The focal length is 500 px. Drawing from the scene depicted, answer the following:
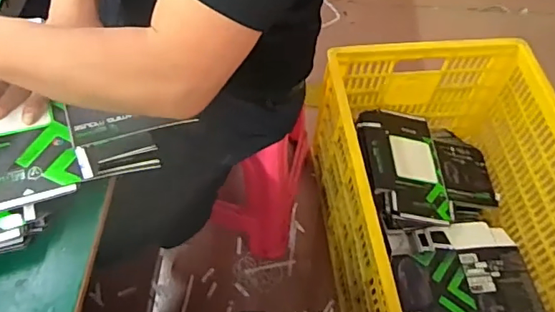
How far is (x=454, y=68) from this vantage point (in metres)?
1.318

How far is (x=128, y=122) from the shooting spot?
63.5 cm

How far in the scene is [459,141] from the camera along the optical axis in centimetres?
150.9

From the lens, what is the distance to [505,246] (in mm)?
1328

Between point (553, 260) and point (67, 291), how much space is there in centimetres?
108.9

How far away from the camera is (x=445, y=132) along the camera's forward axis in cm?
151.9

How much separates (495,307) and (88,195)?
1.045 m

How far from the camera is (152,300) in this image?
1.300 metres

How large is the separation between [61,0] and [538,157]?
3.561 feet

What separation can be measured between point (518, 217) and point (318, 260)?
51.4 centimetres

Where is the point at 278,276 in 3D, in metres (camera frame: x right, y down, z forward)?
(-0.003, 0.314, 1.344)

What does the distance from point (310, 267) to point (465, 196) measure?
1.473 feet

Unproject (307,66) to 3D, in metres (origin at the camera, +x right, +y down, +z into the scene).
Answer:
(0.051, -0.162, 0.896)

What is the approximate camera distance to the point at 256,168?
1066mm

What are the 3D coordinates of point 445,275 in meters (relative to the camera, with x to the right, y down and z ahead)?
(0.403, 0.288, 1.282)

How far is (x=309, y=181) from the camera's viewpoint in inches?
59.00

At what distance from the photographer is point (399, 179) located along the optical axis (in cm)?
130.0

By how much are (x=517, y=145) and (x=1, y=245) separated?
1.195 m
